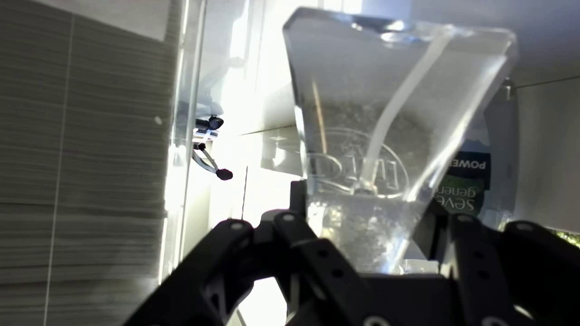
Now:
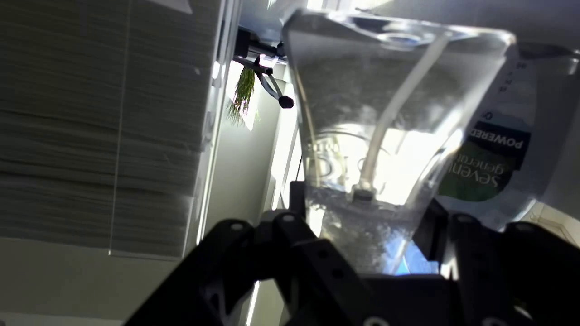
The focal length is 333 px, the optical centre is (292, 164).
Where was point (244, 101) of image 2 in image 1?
hidden
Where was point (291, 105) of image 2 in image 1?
[230, 176]
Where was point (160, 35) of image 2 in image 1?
[109, 86]
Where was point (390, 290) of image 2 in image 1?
on the gripper
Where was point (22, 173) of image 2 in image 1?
out of view
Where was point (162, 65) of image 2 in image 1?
[113, 119]
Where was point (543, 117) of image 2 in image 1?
[495, 138]
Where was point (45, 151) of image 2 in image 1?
out of view
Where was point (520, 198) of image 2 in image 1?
[497, 216]
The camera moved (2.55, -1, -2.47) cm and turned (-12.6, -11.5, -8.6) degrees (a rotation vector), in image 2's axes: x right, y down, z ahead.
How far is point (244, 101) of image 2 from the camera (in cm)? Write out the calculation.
Match in image 1: hidden, so can't triangulate
Estimated depth: about 159.1 cm
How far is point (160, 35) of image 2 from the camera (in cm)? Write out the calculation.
Match in image 1: (109, 86)
Lens distortion: small
With the camera's turn undone = (109, 86) rotated by (12.6, 11.5, 8.6) degrees = (196, -9)
Shift in y = -9 - 35 = -44 px
Pixels from centre = -9 - 164 = -173 px
Depth = (focal length * move down - pixels from centre * move ahead) / shift = (333 * (-1) - (-173) * (-2.47)) / (-44) = (-333 - 427.31) / (-44) = -760.31 / (-44) = 17.3 cm
